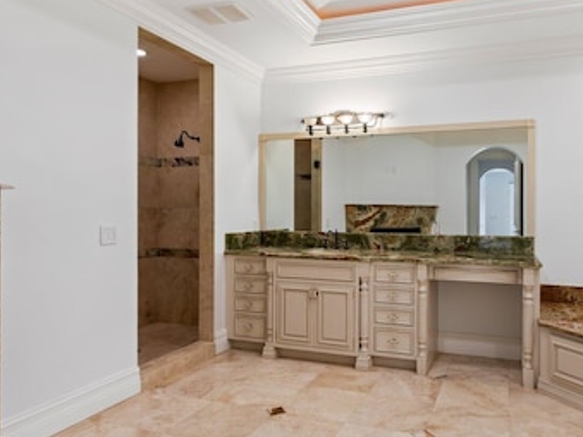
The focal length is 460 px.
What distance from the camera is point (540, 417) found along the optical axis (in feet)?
8.50

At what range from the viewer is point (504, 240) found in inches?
141

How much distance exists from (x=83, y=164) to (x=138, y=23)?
1023mm

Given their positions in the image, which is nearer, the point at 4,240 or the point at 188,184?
the point at 4,240

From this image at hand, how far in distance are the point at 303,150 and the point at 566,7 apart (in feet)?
7.93

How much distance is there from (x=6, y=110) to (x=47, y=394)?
4.81 ft

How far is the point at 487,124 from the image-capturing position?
11.8 ft

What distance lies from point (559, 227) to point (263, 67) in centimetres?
295

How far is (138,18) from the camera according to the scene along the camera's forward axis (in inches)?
123

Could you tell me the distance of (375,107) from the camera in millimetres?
4043

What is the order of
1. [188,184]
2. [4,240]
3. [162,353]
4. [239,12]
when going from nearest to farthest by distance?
[4,240] → [239,12] → [162,353] → [188,184]

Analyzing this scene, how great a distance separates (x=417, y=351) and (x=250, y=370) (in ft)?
4.17

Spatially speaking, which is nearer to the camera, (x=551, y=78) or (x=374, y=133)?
(x=551, y=78)

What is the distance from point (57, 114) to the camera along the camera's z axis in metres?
2.67

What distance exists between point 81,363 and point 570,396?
117 inches

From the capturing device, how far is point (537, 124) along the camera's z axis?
3.43m

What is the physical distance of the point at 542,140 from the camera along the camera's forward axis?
3418 millimetres

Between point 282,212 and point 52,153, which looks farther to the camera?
point 282,212

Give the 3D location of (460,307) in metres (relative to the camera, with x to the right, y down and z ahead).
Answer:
(1.46, 0.76, 3.78)

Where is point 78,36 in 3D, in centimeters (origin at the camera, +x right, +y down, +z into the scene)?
(-117, -102, 278)

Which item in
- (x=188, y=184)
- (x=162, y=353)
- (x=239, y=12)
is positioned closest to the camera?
(x=239, y=12)

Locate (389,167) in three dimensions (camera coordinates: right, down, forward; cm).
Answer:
(90, -46, 403)

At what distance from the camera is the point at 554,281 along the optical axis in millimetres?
3384
